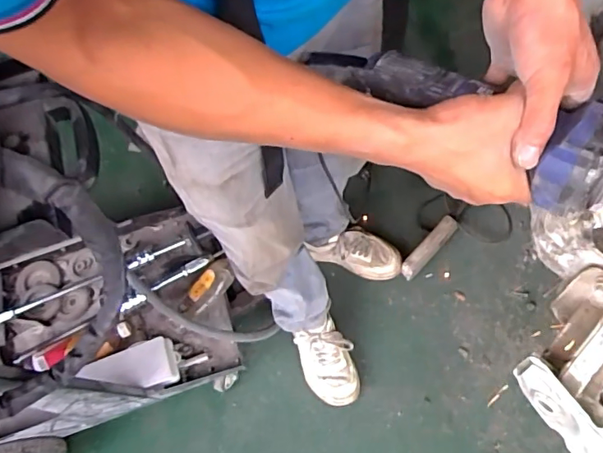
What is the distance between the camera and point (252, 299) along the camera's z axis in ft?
3.918

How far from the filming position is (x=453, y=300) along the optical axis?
1.147 meters

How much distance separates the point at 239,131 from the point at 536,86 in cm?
20.3

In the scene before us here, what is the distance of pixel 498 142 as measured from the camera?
349mm

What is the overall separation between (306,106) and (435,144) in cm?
9.2

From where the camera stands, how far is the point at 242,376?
3.748 ft

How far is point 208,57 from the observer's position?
331mm

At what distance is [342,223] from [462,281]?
1.077 feet

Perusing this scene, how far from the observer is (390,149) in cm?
34.9

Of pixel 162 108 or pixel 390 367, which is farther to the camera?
pixel 390 367

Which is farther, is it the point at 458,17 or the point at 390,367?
the point at 458,17

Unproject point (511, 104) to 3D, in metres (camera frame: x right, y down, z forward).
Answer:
(0.147, -0.085, 0.346)

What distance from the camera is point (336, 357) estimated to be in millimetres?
1053

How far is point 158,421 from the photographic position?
118.2 centimetres

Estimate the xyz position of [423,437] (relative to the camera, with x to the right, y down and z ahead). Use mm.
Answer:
(258, 442, 1022)

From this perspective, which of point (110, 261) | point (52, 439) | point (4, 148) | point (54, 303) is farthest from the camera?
point (54, 303)

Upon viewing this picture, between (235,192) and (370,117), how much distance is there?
0.278 metres

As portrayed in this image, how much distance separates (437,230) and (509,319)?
26.2 centimetres

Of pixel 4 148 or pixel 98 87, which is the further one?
pixel 4 148

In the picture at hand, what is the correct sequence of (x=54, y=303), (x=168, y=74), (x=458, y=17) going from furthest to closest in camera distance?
(x=458, y=17), (x=54, y=303), (x=168, y=74)

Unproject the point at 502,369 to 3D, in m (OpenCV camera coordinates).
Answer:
(0.440, 0.311, 1.054)

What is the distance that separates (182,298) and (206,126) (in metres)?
0.834

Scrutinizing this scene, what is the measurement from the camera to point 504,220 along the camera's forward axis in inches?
47.89
